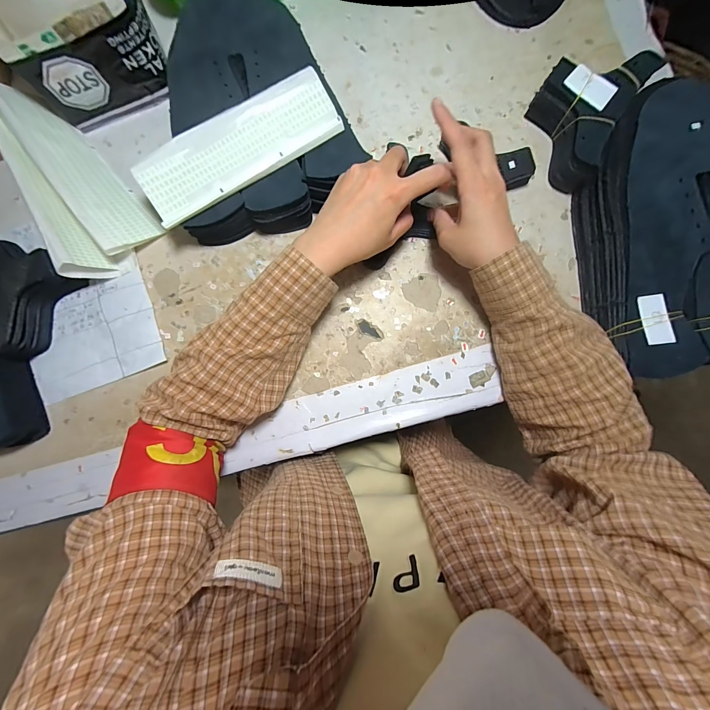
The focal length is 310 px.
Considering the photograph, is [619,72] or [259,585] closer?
[259,585]

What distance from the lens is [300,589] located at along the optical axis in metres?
0.18

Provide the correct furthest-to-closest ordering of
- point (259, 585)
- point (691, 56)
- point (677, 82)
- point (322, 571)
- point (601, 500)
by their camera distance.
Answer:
point (691, 56)
point (677, 82)
point (601, 500)
point (322, 571)
point (259, 585)

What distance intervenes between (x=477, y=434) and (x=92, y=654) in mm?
1213

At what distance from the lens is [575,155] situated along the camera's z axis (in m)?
0.32

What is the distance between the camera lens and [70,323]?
14.07 inches

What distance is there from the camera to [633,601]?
17.0 centimetres

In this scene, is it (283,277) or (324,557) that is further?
(283,277)

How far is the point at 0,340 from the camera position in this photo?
1.028 ft

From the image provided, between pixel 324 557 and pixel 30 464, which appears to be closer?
pixel 324 557

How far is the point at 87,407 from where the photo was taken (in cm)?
34.8

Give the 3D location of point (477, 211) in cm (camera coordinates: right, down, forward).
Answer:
(10.6, -12.3, 27.0)

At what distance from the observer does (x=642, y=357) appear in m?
0.29

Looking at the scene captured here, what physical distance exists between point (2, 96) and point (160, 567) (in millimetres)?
470

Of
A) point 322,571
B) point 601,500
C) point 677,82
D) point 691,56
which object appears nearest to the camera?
point 322,571

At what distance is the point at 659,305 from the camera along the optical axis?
29.7 centimetres

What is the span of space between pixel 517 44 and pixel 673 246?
0.995ft

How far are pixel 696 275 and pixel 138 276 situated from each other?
569 millimetres

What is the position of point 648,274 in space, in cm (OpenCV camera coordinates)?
(27.6, -7.5, 29.5)

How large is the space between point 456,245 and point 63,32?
1.341 feet

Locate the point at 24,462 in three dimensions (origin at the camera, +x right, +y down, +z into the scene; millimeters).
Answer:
(-366, 119, 348)

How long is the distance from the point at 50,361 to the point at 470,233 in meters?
0.47

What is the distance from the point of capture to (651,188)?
301 millimetres
